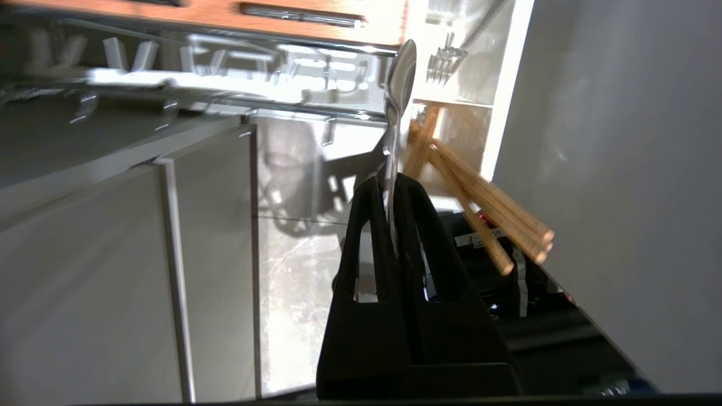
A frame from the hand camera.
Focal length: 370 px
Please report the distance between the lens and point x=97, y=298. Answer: Depth: 0.328 meters.
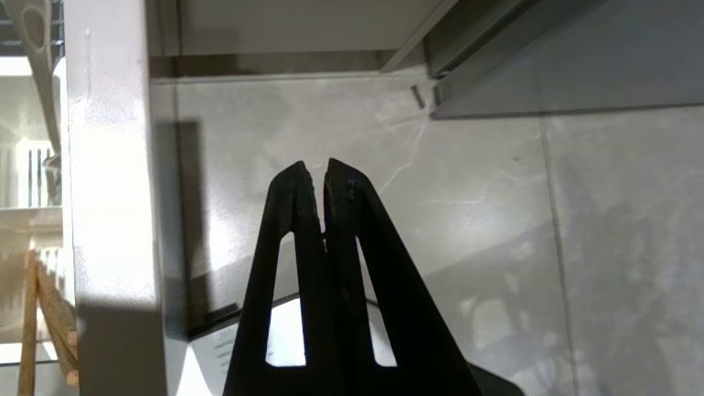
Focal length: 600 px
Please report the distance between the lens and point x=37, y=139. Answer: Depth: 0.384 meters.
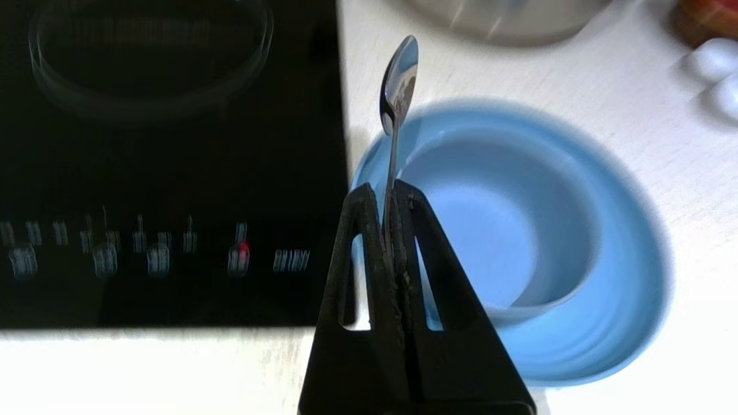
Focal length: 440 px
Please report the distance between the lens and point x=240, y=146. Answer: Depth: 0.307 meters.
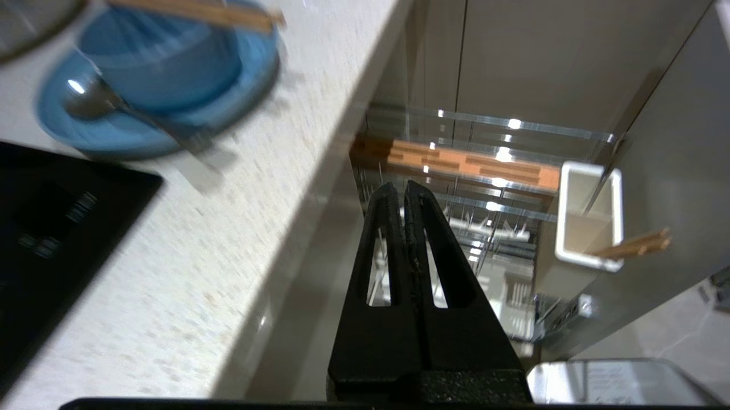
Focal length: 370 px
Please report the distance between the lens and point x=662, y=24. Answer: Depth: 0.504 meters.
